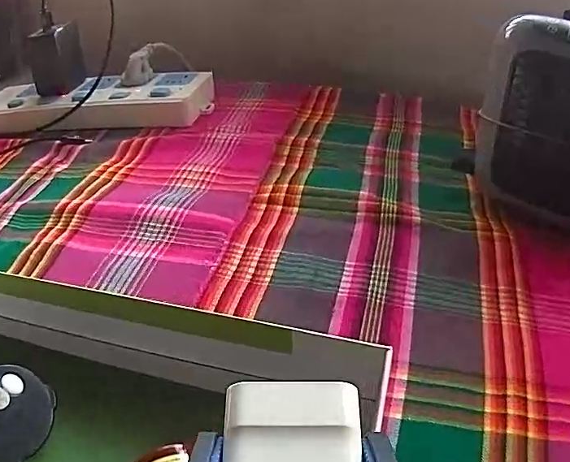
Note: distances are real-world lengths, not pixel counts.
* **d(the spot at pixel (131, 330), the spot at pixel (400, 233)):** 6.5 inches
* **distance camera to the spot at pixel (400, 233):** 11.6 inches
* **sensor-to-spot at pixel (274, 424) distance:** 4.2 inches
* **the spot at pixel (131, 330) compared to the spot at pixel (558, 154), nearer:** the spot at pixel (131, 330)
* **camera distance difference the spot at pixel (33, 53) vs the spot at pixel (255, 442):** 12.6 inches
